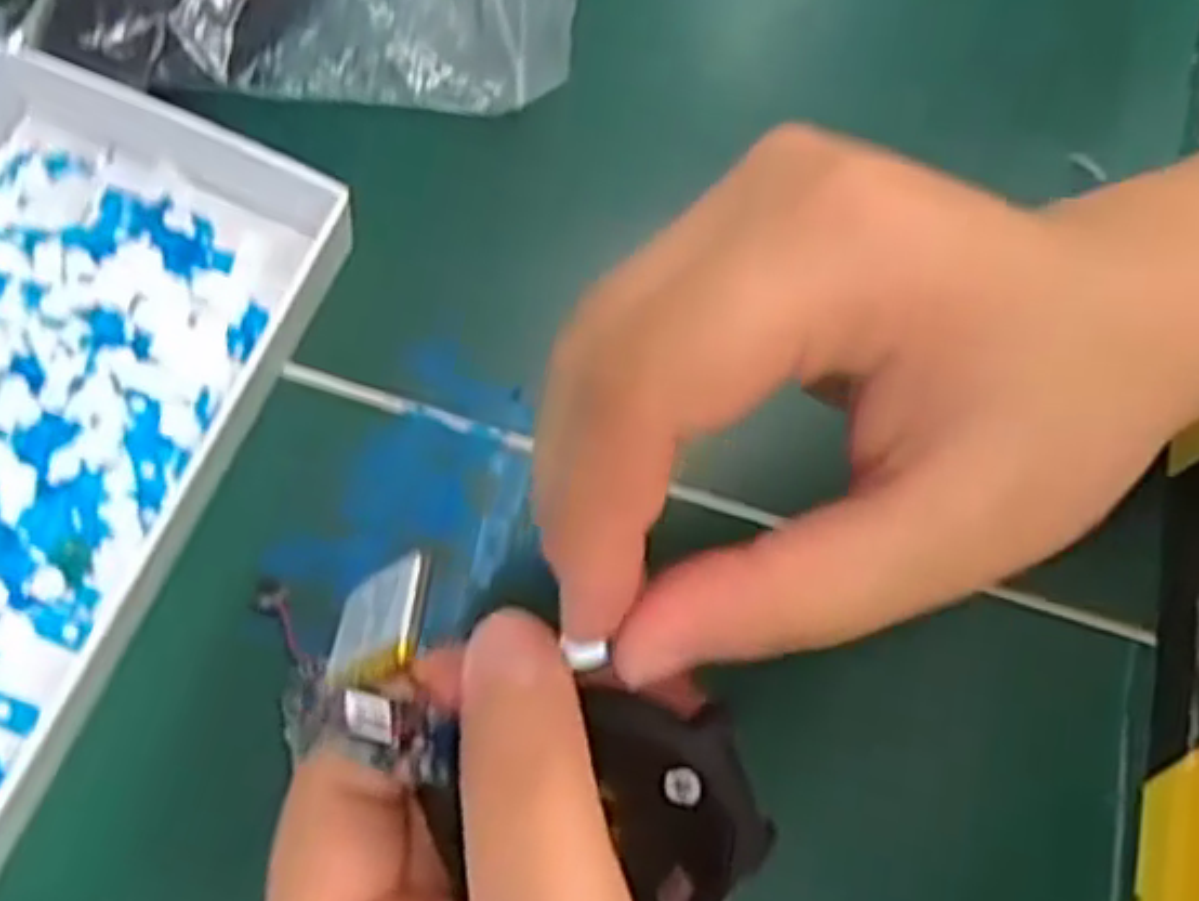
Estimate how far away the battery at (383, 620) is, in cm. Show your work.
Opposite edges: (410, 551), (370, 688)
Actual size ≈ 2.5 cm
Size in the image = √((410 − 370)² + (688 − 551)²) = 143 px
Focal length ≈ 1210 px
Distance = focal length × actual size / size in the image = 1210 × 2.5 / 143 = 21.2 cm
